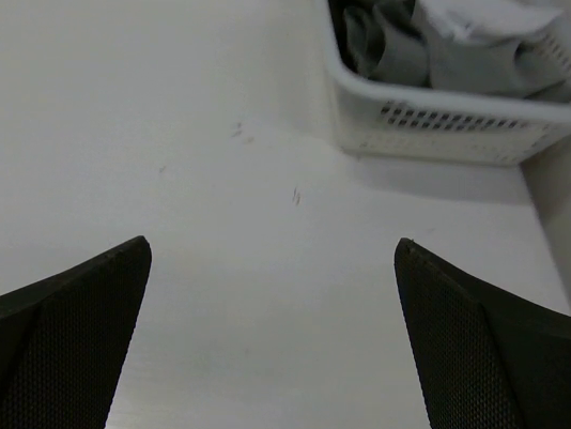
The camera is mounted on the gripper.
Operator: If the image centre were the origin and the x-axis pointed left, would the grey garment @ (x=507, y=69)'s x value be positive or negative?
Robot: Negative
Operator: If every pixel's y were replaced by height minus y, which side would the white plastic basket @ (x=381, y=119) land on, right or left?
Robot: Right
